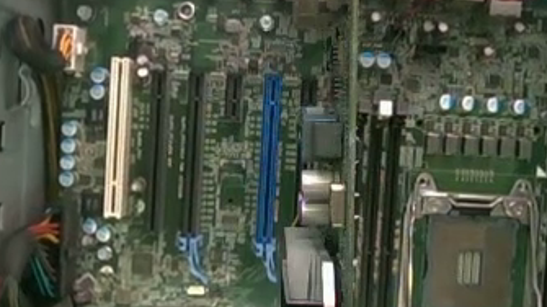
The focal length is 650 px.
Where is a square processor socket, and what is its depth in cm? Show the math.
Location: (472, 252)
Endpoints: (426, 267), (512, 272)
Apparent span = sqrt((512 - 426)**2 + (272 - 267)**2) = 86 px
Physical span ~ 4.9 cm
Distance from the camera = focal length * physical span / apparent span = 650 * 4.9 / 86 = 37.0 cm
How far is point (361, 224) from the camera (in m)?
0.359
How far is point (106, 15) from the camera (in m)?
0.353
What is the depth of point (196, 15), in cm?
35.5
